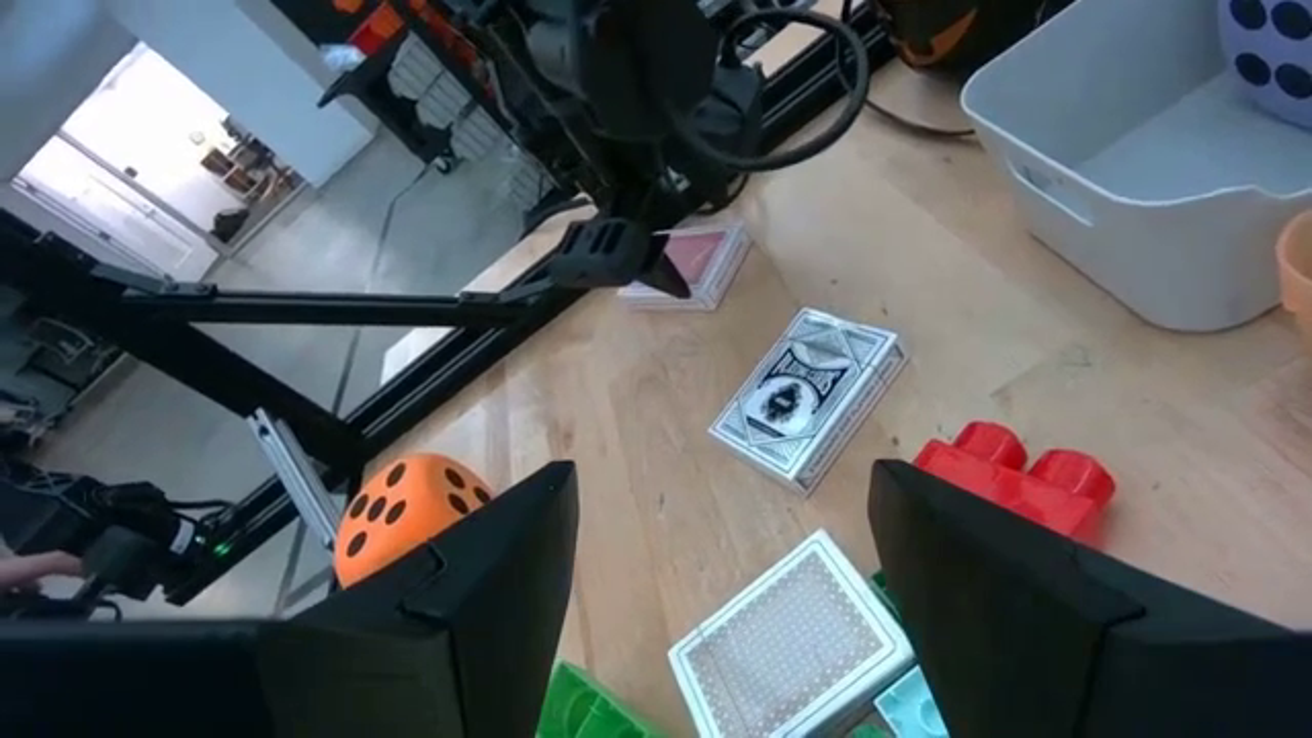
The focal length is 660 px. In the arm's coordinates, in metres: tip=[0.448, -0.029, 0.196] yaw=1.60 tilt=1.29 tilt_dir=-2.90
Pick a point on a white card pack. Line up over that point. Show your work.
White card pack: at (806, 396)
Where the gripper would land: below the picture
Offset right in the picture ≈ -0.033 m
Offset up in the picture ≈ 0.175 m
Picture right, in the arm's axes = (cos(yaw), sin(yaw)) = (cos(1.60), sin(1.60)) = (-0.029, 1.000)
Picture up, in the arm's axes = (-sin(yaw), cos(yaw)) = (-1.000, -0.029)
Move = offset right · picture right + offset up · picture up = -0.033 · (-0.029, 1.000) + 0.175 · (-1.000, -0.029) = (-0.174, -0.038) m
New position = tip + move = (0.448, -0.029) + (-0.174, -0.038) = (0.274, -0.067) m
Distance to move = √((-0.174)² + (-0.038)²) = 0.178 m
Lined up already (within 0.02 m)? 0.178 ≥ 0.02, so no
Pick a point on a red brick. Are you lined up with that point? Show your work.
Red brick: at (1017, 472)
Where the gripper would land: below the picture
Offset right in the picture ≈ 0.039 m
Offset up in the picture ≈ 0.088 m
Picture right, in the arm's axes = (cos(yaw), sin(yaw)) = (cos(1.60), sin(1.60)) = (-0.029, 1.000)
Picture up, in the arm's axes = (-sin(yaw), cos(yaw)) = (-1.000, -0.029)
Move = offset right · picture right + offset up · picture up = 0.039 · (-0.029, 1.000) + 0.088 · (-1.000, -0.029) = (-0.089, 0.036) m
New position = tip + move = (0.448, -0.029) + (-0.089, 0.036) = (0.359, 0.007) m
Distance to move = √((-0.089)² + 0.036²) = 0.096 m
Lined up (within 0.02 m)? 0.096 ≥ 0.02, so no
